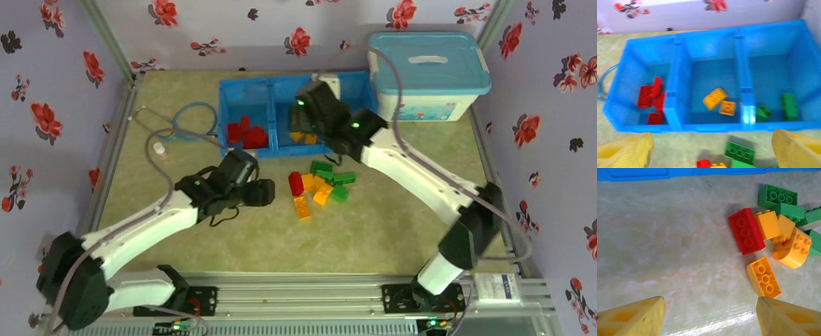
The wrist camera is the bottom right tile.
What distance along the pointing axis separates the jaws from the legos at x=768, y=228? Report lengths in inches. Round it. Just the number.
5

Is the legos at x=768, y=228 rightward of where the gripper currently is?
yes

